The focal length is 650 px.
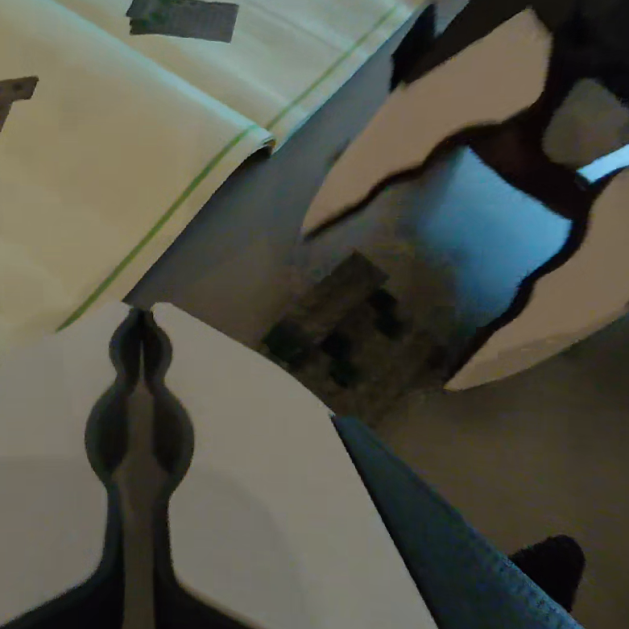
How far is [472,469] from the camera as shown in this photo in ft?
0.784

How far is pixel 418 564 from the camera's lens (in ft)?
0.252

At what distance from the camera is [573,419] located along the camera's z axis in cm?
27.3

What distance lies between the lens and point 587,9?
0.225m

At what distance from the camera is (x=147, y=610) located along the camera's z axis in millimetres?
163

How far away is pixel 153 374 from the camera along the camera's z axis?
0.365ft

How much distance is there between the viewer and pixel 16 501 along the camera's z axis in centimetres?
7.2

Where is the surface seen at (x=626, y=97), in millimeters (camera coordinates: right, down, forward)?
(89, -65, 235)

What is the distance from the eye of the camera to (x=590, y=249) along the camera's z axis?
0.227 meters

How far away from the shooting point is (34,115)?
0.767 feet
